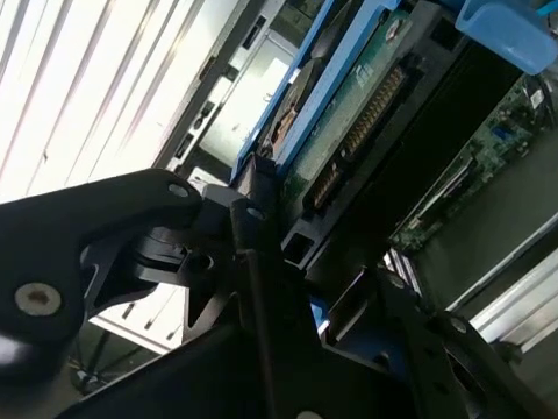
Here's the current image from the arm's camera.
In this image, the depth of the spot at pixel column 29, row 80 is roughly 54.7 cm.
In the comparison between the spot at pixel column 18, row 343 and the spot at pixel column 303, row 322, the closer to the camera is the spot at pixel column 18, row 343.
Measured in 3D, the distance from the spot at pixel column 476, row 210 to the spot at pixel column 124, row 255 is 53.9 cm.
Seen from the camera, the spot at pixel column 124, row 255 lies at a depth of 10.2 cm.
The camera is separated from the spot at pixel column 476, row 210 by 56.6 cm.
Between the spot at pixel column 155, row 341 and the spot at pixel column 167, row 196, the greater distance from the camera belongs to the spot at pixel column 155, row 341.
